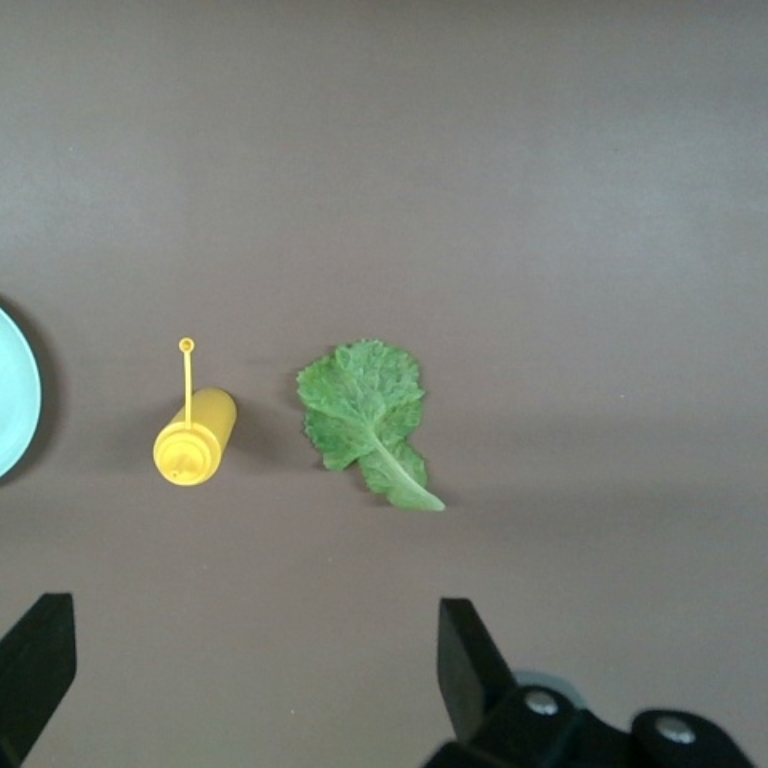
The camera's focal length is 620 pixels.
Prompt: Relative distance to fingertips: is the green lettuce leaf at <367, 416> or the yellow squeeze bottle at <196, 440> closer?
Response: Relative to the fingertips, the closer of the green lettuce leaf at <367, 416> and the yellow squeeze bottle at <196, 440> is the yellow squeeze bottle.

